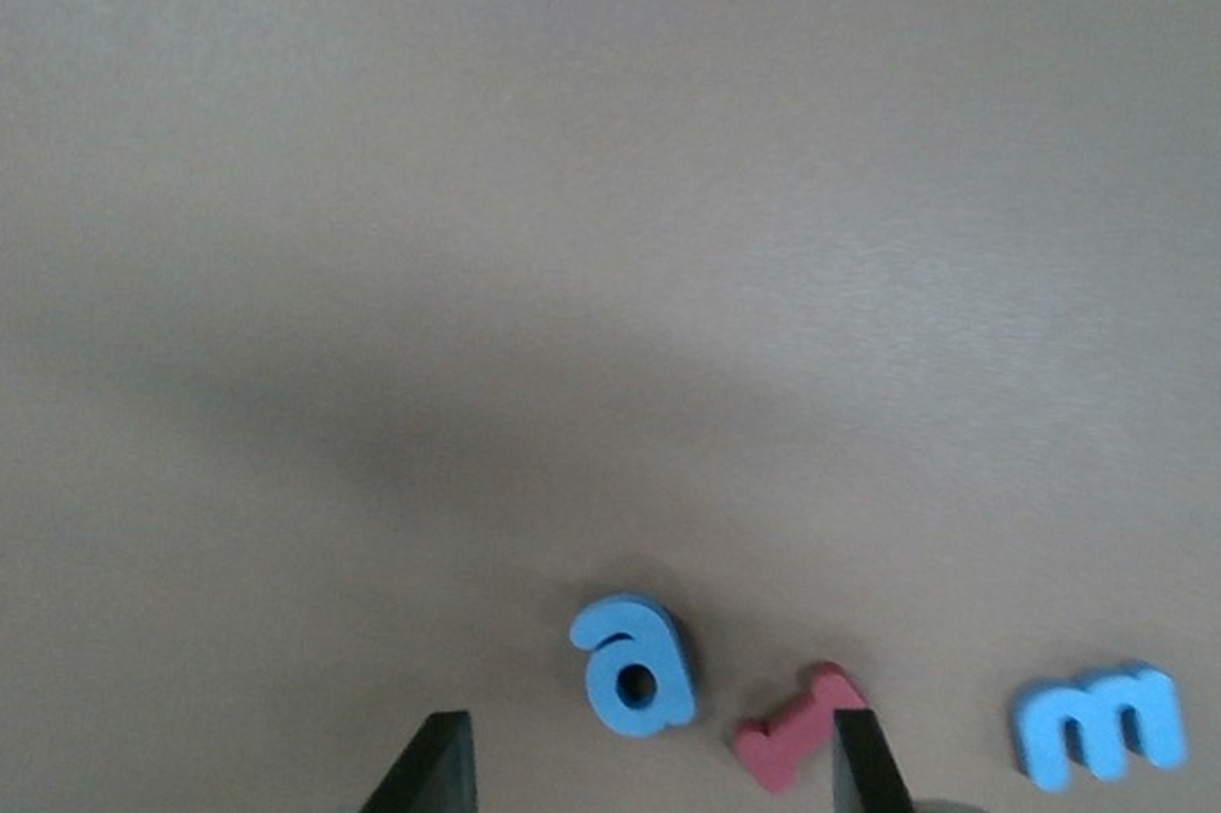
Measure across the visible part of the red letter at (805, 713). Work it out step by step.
Actual size ≈ 3.3 cm
Endpoints: (747, 772), (846, 673)
Size in the image = sqrt((846 - 747)^2 + (772 - 673)^2) = 140 px
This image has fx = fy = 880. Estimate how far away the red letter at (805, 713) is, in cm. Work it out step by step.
Depth = focal length * actual size / size in the image = 880 * 3.3 / 140 = 20.7 cm
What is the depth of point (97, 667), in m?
0.21
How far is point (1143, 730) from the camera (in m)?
0.20
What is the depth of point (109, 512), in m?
0.21
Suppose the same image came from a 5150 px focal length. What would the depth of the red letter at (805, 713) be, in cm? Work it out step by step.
Depth = focal length * actual size / size in the image = 5150 * 3.3 / 140 = 121.4 cm
